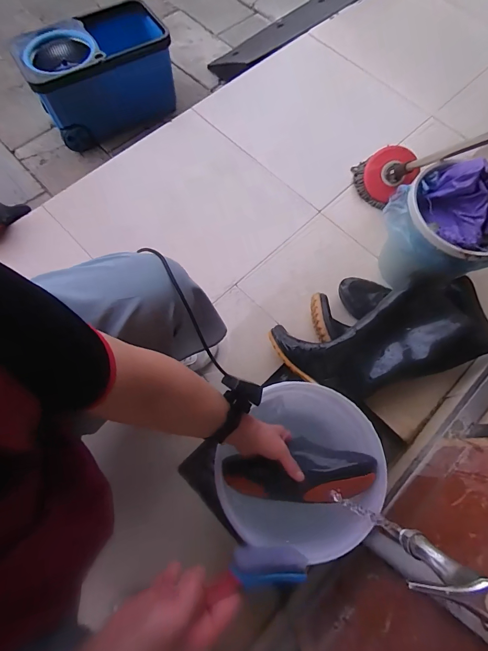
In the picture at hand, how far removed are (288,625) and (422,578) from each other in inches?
13.54

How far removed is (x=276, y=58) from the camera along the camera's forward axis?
1.352 metres

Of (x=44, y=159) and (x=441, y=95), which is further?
(x=441, y=95)

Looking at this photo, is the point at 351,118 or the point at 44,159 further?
the point at 351,118

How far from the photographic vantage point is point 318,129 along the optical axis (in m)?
1.500

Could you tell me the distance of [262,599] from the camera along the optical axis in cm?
74.0

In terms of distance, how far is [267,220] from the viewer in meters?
1.072

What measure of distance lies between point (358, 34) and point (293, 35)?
0.303 meters

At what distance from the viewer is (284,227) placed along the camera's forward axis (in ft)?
3.493

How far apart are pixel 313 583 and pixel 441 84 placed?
6.567ft

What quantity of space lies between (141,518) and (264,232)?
811mm

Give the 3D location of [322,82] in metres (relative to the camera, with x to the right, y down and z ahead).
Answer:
(0.313, -0.972, 1.388)

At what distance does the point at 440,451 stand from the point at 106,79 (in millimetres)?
1329

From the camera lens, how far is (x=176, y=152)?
1094 mm

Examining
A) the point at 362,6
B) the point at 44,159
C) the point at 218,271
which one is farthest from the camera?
the point at 362,6

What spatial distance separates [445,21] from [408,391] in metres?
1.619

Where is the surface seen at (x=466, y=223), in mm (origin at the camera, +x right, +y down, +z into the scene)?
(511, -235, 796)

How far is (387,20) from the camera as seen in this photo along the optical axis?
1.446 m

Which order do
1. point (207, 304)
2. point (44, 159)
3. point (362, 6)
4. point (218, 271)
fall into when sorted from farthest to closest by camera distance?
point (362, 6) > point (44, 159) > point (218, 271) > point (207, 304)

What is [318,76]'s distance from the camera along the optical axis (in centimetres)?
137.9

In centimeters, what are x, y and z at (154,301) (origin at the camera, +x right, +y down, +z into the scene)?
(-11.5, -3.1, 44.6)

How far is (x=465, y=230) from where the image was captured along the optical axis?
787 millimetres

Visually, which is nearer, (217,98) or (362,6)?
(217,98)
